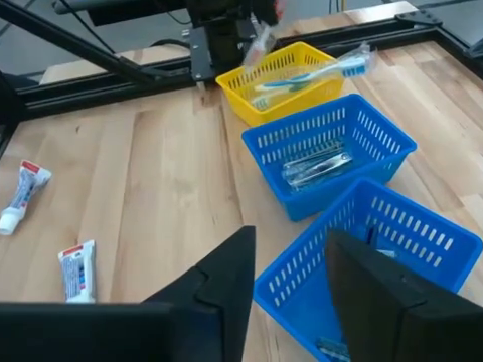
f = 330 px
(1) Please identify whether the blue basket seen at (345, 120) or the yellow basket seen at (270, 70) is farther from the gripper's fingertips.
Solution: the yellow basket
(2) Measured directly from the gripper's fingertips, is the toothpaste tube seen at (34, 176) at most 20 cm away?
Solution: no
